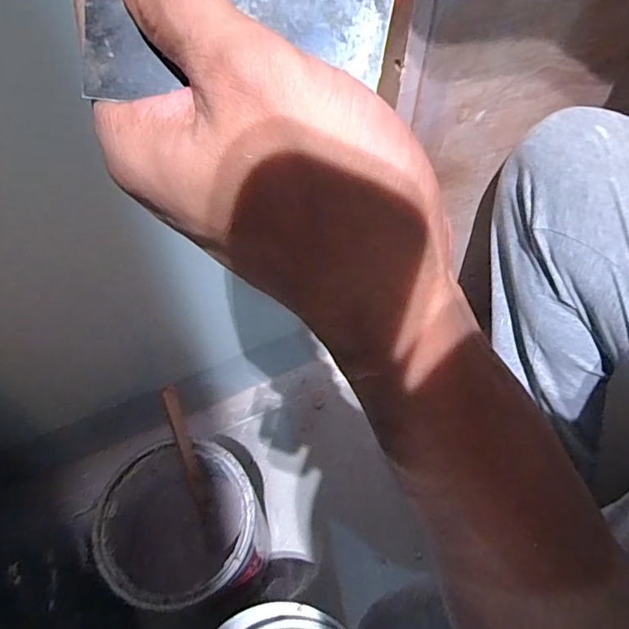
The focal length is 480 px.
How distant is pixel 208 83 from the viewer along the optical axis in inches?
4.31

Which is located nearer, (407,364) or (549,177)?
(407,364)

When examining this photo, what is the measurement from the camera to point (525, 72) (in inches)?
17.86

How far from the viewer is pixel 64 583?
56.2cm

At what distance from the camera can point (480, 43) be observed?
408 millimetres

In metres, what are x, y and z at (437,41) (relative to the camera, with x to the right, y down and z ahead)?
(0.098, -0.217, 0.387)

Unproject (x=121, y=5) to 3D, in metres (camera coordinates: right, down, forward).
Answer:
(-0.053, -0.085, 0.134)

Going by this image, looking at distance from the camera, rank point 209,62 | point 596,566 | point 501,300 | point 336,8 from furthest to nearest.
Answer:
point 501,300
point 596,566
point 336,8
point 209,62

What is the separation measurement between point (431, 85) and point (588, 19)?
0.163 m

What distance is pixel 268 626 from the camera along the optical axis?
0.390 meters

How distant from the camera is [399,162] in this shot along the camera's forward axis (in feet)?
0.364

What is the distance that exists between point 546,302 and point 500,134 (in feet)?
0.594

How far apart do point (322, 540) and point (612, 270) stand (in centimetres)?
48.3

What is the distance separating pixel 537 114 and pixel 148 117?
49.6cm

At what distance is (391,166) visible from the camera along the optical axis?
0.359 feet

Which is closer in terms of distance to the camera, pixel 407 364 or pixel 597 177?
pixel 407 364

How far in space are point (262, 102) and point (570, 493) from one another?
0.164 metres

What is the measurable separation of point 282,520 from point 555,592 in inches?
20.91

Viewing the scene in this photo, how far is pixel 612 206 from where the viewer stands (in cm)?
42.4

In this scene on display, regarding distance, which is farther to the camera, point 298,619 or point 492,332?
point 492,332

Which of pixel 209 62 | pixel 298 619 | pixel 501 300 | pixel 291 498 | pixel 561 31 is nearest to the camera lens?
pixel 209 62

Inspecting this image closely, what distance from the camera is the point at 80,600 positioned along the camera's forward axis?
1.827ft

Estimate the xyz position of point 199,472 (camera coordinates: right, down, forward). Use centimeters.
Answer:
(-12.8, 17.6, 52.8)
